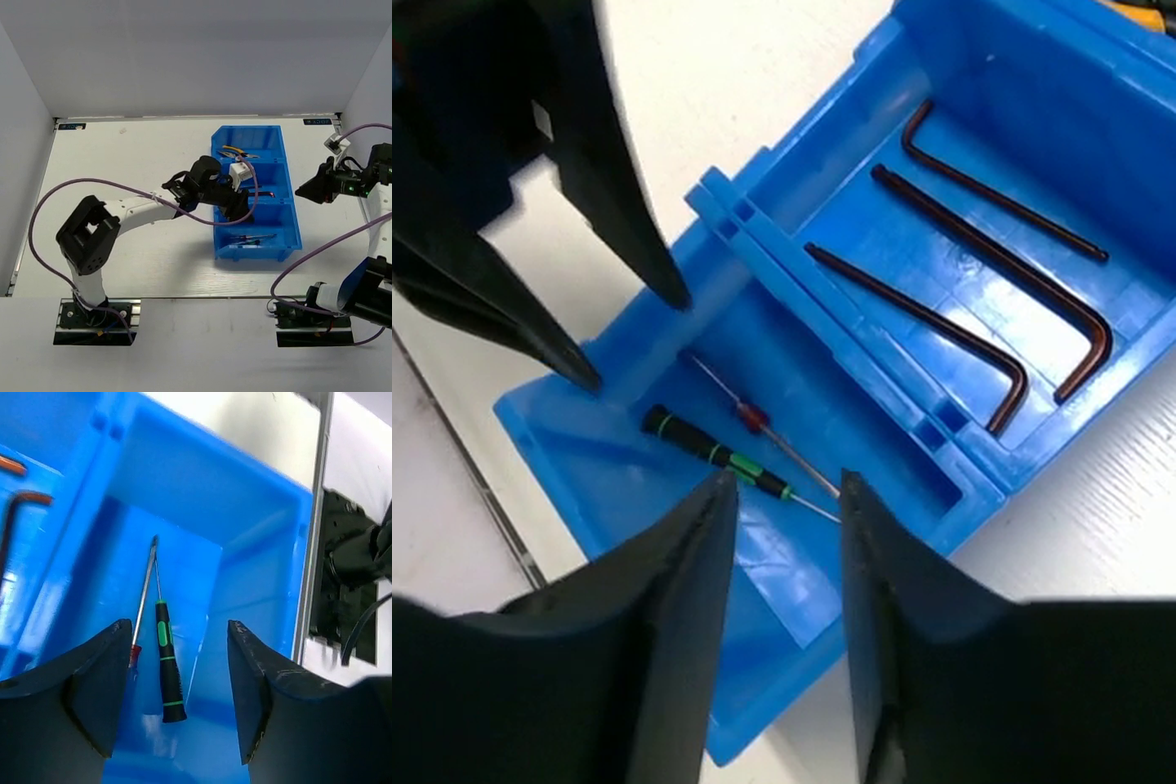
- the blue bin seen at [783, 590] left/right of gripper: left
